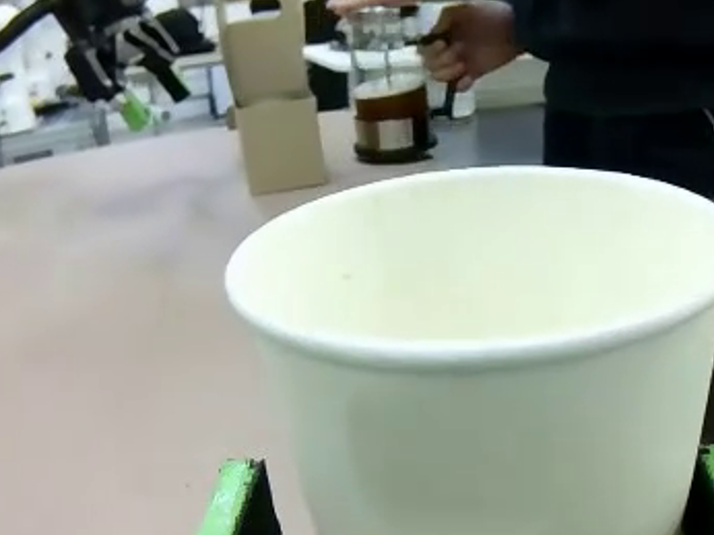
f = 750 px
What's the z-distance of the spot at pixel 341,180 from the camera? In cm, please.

Depth: 79.3 cm.

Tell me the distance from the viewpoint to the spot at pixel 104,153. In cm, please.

I'd say 106.5 cm.

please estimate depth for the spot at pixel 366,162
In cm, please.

84.3 cm from the camera.

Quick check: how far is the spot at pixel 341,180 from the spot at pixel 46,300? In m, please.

I'd say 0.346 m.

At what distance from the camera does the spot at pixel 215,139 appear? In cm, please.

It's roughly 106.2 cm from the lens.

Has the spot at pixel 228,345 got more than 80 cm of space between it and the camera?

no

